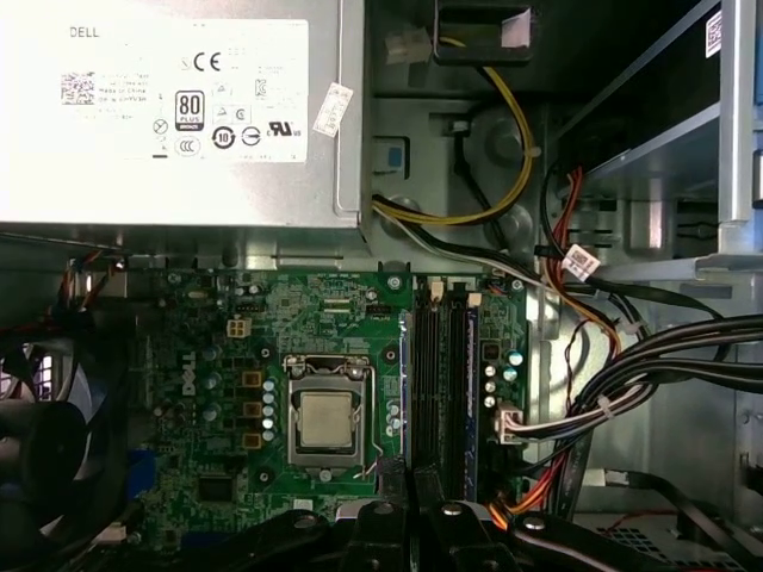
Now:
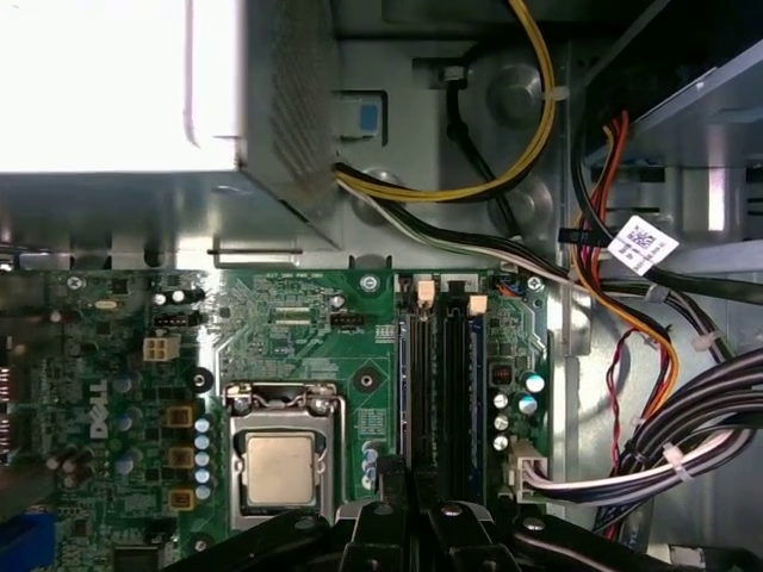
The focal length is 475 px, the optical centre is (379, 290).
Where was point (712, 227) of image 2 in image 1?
[652, 244]
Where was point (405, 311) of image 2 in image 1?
[421, 304]
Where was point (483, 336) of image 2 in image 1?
[478, 323]
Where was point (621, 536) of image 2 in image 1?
[569, 459]
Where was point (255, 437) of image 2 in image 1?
[307, 395]
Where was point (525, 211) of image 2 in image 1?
[511, 230]
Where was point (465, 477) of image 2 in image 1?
[463, 427]
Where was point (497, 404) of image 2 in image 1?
[488, 373]
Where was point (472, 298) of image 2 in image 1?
[471, 295]
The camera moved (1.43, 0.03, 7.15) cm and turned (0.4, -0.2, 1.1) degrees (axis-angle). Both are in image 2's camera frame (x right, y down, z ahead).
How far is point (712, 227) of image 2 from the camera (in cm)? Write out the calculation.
Match in image 1: (652, 244)
Lens distortion: small
Corrected for the turn = (652, 244) rotated by (-0.4, 0.2, -1.1) degrees = (653, 242)
Shift in x = 653 − 712 = -59 px
Pixels from centre = 653 − 379 = 274 px
Depth = (focal length × move right − pixels from centre × move ahead) / shift = (475 × 1.43 − 274 × 7.15) / (-59) = (679.25 − 1959.1) / (-59) = -1279.85 / (-59) = 21.7 cm
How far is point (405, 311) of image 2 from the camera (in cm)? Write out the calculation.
Match in image 1: (421, 304)
Lens distortion: small
Corrected for the turn = (421, 304) rotated by (-0.4, 0.2, -1.1) degrees = (423, 306)
Shift in x = 423 − 405 = 18 px
Pixels from centre = 423 − 379 = 44 px
Depth = (focal length × move right − pixels from centre × move ahead) / shift = (475 × 1.43 − 44 × 7.15) / 18 = (679.25 − 314.6) / 18 = 364.65 / 18 = 20.3 cm
